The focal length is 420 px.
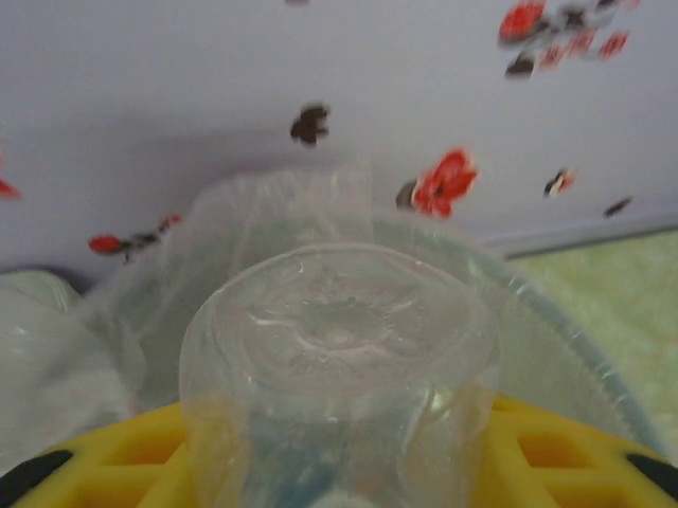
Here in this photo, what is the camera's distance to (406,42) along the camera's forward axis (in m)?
0.294

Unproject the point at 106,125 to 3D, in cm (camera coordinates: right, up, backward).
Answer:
(-16.7, 9.2, -29.6)

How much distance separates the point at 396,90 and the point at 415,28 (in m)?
0.050

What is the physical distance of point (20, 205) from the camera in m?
0.339

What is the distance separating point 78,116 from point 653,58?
0.461 m

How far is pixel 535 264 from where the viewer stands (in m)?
0.538

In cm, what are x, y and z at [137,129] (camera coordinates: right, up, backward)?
(-14.8, 9.1, -30.4)

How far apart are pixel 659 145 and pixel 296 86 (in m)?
0.423

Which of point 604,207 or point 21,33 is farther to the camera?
point 604,207

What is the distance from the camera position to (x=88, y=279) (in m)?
0.441

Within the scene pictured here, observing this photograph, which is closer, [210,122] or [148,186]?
[210,122]

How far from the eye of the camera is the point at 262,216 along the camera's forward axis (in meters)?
0.229

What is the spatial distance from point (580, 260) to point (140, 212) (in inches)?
20.77

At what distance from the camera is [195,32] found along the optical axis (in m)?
0.256

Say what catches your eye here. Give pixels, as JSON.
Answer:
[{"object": "clear bottle", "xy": [339, 339]}]

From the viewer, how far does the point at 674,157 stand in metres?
0.490

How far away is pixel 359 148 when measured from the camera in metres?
0.370

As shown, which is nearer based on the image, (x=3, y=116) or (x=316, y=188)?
(x=316, y=188)
